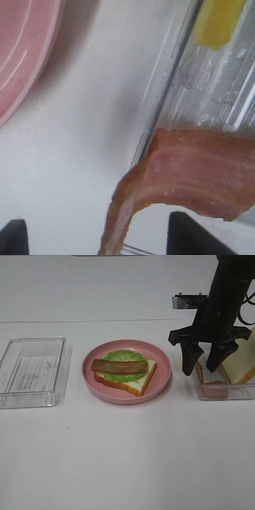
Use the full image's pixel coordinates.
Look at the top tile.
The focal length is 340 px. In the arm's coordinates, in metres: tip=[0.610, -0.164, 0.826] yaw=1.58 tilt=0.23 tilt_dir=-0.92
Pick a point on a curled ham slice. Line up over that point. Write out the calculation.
Curled ham slice: pixel (201, 178)
Where the gripper would land: (115, 142)
Error right in the image ≈ 0.047 m
Error up in the image ≈ -0.012 m
Image right, in the arm's axes = (cos(yaw), sin(yaw)) = (cos(1.58), sin(1.58)) = (-0.009, 1.000)
Image up, in the arm's axes = (-sin(yaw), cos(yaw)) = (-1.000, -0.009)
Move = error right * image right + error up * image up = 0.047 * (-0.009, 1.000) + (-0.012) * (-1.000, -0.009) = (0.012, 0.047) m
Target = tip + move = (0.610, -0.164) + (0.012, 0.047) = (0.622, -0.117) m
Distance to move = sqrt(0.012^2 + 0.047^2) = 0.049 m
Lined up to begin with (within 0.02 m)? 0.049 >= 0.02, so no
